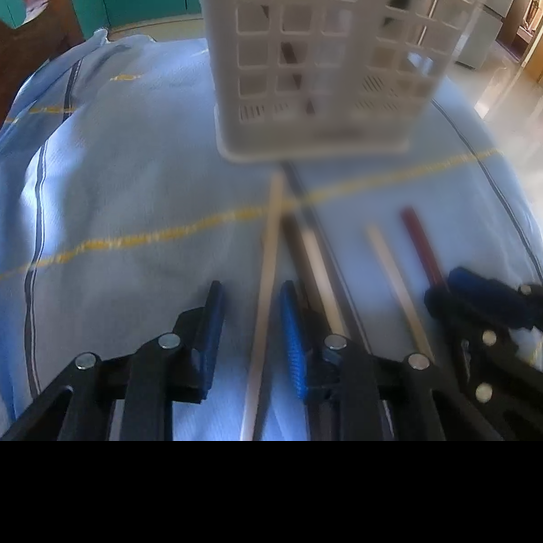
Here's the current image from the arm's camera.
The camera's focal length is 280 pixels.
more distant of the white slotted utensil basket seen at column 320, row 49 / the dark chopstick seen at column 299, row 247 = The dark chopstick
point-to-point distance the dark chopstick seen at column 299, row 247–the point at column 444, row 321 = 8.5 cm
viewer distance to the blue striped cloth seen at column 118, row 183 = 14.4 cm
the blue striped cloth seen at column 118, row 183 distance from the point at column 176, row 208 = 4.1 cm
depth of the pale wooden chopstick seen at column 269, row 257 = 13.4 cm
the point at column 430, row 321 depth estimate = 12.5 cm
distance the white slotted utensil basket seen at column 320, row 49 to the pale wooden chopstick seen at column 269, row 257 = 10.0 cm
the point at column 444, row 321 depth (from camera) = 11.1 cm
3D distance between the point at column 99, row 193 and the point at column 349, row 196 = 14.7 cm
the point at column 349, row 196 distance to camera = 15.7 cm
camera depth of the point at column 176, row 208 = 14.2 cm
